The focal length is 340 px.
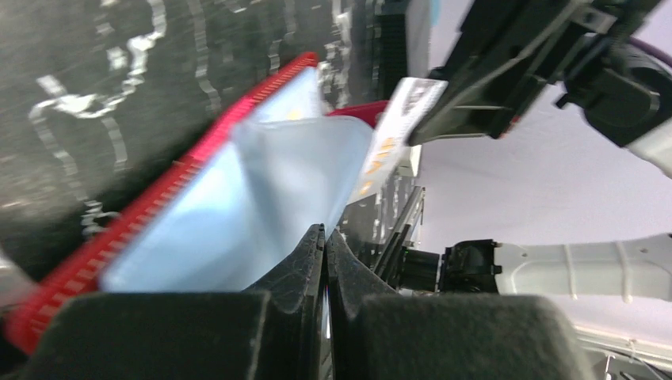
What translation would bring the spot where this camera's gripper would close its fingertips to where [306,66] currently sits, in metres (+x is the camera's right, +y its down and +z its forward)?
(-0.009, -0.081, 0.019)

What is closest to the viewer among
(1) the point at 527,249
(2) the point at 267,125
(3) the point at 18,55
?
(3) the point at 18,55

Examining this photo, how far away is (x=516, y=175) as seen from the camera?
0.694 metres

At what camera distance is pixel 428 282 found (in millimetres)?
506

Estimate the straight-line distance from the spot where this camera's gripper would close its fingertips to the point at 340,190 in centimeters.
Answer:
2.2

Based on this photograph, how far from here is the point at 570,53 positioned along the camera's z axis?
0.221m

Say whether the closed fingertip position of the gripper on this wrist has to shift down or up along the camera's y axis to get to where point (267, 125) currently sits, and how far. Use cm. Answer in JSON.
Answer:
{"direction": "up", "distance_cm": 4.5}

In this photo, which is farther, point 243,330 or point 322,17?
point 322,17

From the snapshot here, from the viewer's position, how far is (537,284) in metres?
0.435

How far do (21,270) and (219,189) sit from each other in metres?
0.057

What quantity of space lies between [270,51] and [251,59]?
0.051 feet

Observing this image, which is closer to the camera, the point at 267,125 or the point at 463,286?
the point at 267,125

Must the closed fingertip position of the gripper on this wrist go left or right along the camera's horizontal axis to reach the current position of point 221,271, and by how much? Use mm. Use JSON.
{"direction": "left", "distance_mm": 36}

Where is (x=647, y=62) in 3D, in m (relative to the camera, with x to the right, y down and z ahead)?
(0.245, -0.101, 0.261)

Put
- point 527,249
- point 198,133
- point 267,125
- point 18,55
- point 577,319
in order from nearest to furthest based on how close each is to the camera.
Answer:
1. point 18,55
2. point 198,133
3. point 267,125
4. point 527,249
5. point 577,319

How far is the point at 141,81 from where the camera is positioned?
0.294 ft

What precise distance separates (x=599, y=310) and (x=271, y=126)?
87.0cm

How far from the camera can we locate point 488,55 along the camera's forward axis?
0.208m

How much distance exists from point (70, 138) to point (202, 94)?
0.044 metres

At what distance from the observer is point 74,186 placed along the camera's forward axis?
77mm

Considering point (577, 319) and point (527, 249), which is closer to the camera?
point (527, 249)

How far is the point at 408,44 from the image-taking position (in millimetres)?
310

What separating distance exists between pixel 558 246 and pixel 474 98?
0.326m

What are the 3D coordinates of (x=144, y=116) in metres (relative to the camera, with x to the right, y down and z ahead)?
(-0.050, -0.021, 0.092)

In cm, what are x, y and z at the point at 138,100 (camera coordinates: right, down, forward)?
(-5.0, -2.5, 8.9)

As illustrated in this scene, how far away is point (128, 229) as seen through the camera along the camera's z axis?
0.288 feet

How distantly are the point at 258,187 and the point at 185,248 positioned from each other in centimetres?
4.0
